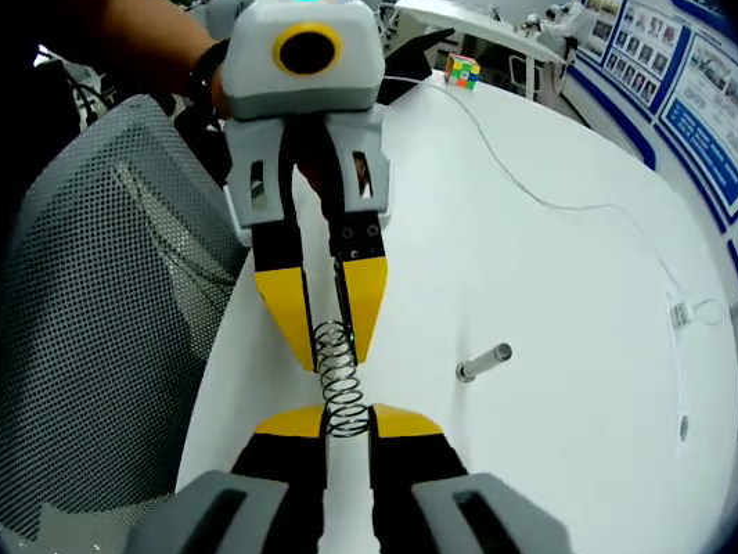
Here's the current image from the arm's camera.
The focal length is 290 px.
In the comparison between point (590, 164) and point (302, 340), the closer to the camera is point (302, 340).
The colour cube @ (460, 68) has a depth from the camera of 44.7 cm.
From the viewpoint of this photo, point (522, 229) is 29.1 cm away.
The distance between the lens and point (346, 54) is 9.8 cm.
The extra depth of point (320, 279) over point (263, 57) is 14.7 cm.
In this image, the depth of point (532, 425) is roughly 18.9 cm.
